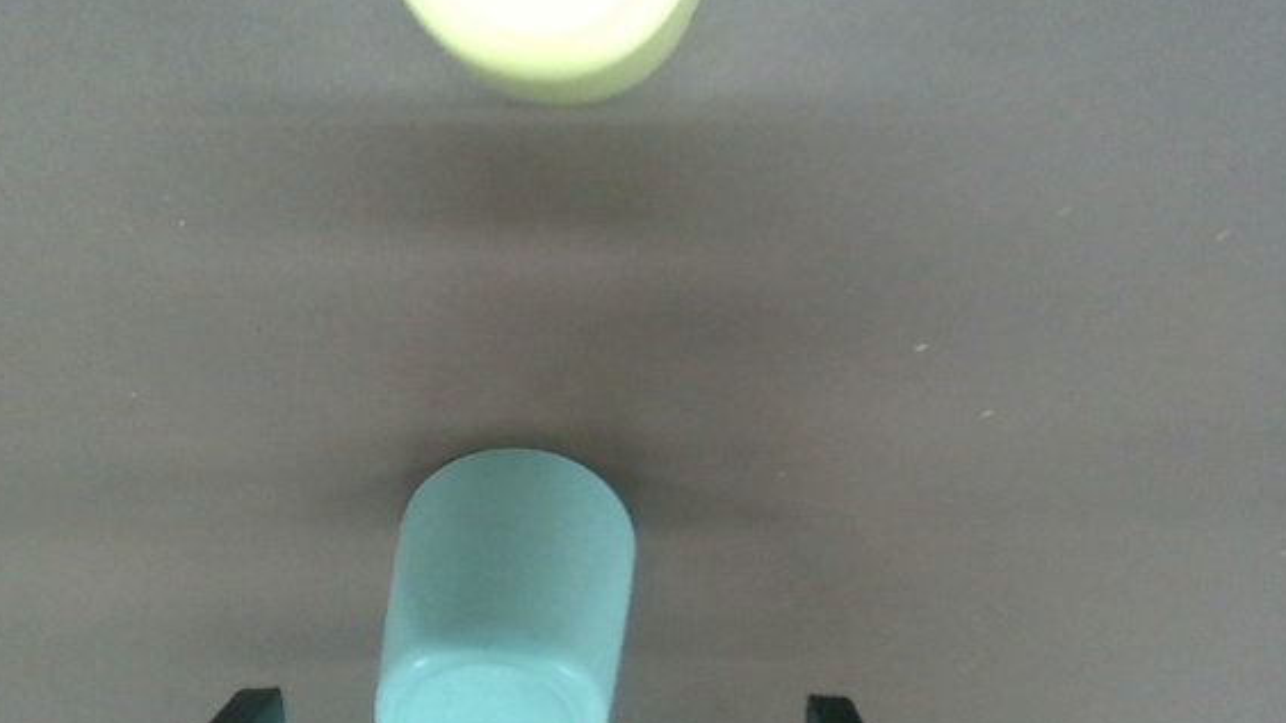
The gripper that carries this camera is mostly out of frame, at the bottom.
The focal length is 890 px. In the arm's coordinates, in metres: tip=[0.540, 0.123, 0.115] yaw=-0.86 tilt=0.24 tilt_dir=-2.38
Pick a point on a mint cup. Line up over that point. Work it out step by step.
Mint cup: at (518, 548)
Going straight down, the gripper lands at: (567, 464)
Gap right in the image: about -0.012 m
Gap up in the image: about -0.006 m
Image right, in the arm's axes = (cos(yaw), sin(yaw)) = (cos(-0.86), sin(-0.86)) = (0.652, -0.758)
Image up, in the arm's axes = (-sin(yaw), cos(yaw)) = (0.758, 0.652)
Move = gap right * image right + gap up * image up = -0.012 * (0.652, -0.758) + (-0.006) * (0.758, 0.652) = (-0.012, 0.005) m
Goal = tip + move = (0.540, 0.123) + (-0.012, 0.005) = (0.528, 0.128) m
Length of the move = sqrt((-0.012)^2 + 0.005^2) = 0.013 m
Lined up already (within 0.02 m)? 0.013 < 0.02, so yes
